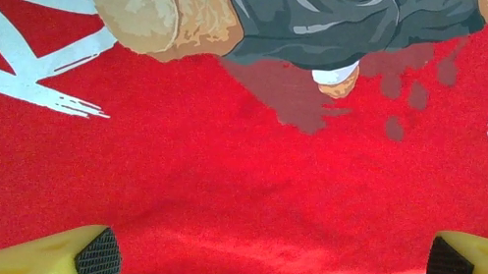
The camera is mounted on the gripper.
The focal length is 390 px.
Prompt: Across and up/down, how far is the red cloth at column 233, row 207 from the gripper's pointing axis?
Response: Left by 2.0 cm / down by 6.3 cm

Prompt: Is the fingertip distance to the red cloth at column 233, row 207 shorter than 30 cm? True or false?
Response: True

